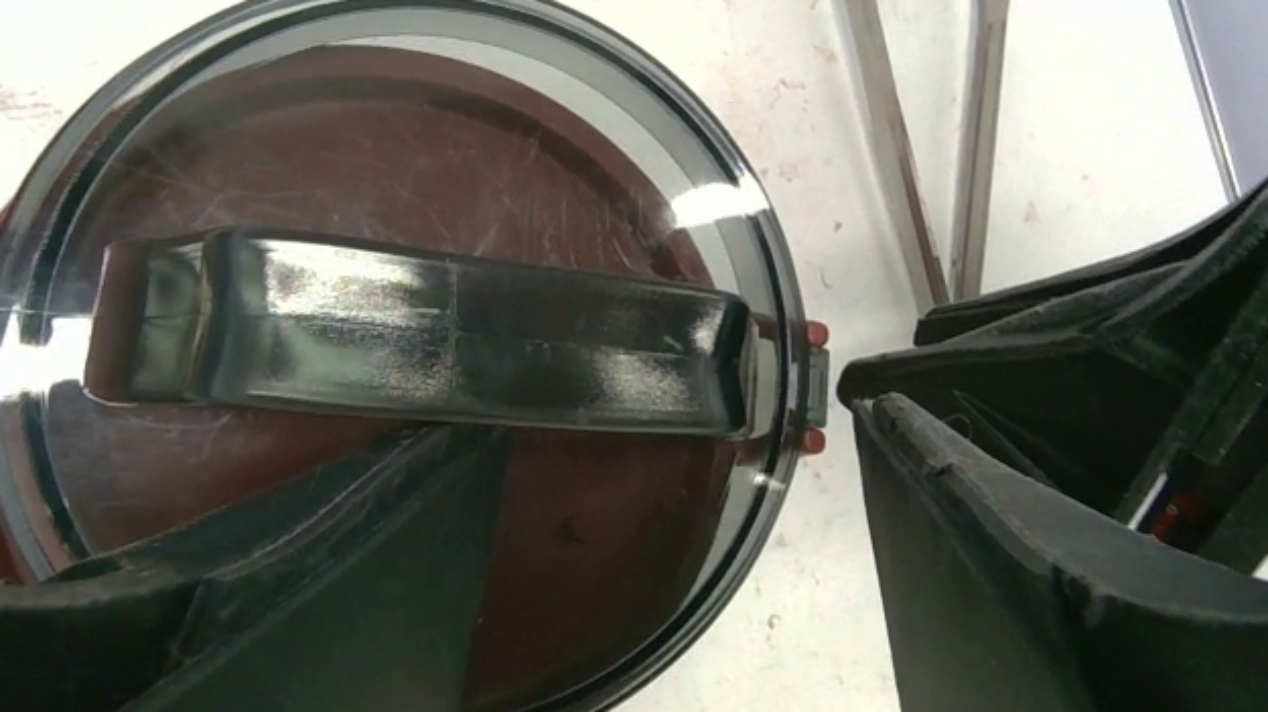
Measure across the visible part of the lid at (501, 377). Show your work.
True size ~ 14.3 cm
Edge pixels: (29, 178), (780, 496)
Size in the image = sqrt((780 - 29)**2 + (496 - 178)**2) = 816 px
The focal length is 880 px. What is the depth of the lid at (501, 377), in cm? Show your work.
Depth = focal length * true size / size in the image = 880 * 14.3 / 816 = 15.4 cm
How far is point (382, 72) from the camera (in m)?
0.159
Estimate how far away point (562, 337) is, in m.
0.128
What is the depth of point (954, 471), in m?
0.103
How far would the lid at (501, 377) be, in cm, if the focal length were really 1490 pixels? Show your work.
Depth = focal length * true size / size in the image = 1490 * 14.3 / 816 = 26.1 cm
